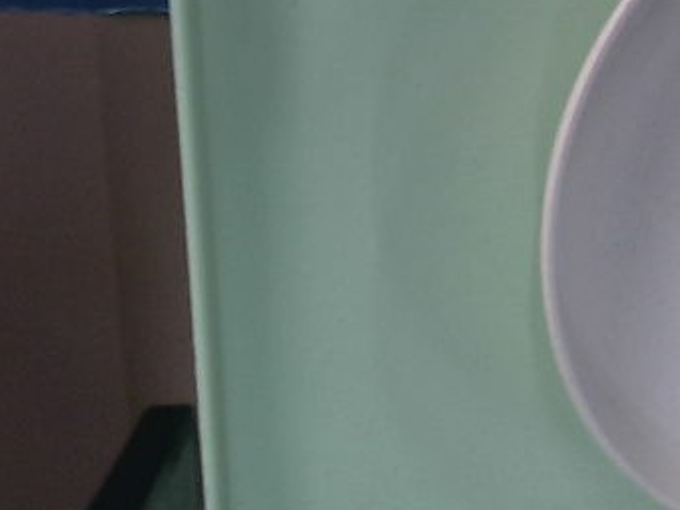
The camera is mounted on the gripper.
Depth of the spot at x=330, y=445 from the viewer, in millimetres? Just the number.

231

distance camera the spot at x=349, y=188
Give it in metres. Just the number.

0.208

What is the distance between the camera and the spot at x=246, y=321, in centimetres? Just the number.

21.3

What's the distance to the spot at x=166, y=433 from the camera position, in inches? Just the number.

5.5

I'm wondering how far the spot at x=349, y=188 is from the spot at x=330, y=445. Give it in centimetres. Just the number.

6.5

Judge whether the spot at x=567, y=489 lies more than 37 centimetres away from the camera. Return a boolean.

False

